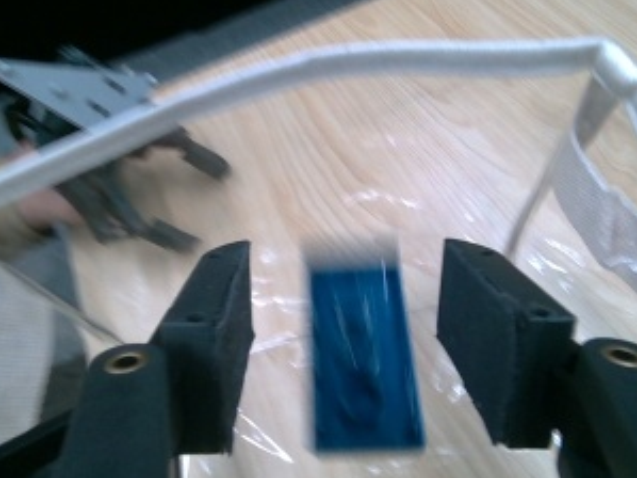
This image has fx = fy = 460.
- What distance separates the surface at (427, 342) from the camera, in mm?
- 308 mm
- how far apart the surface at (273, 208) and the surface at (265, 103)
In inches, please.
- 4.8 in
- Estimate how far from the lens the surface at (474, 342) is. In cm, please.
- 8.6 cm
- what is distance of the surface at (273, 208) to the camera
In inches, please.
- 15.0 in
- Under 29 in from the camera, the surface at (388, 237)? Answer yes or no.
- yes
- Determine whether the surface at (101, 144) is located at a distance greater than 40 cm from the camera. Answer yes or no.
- no
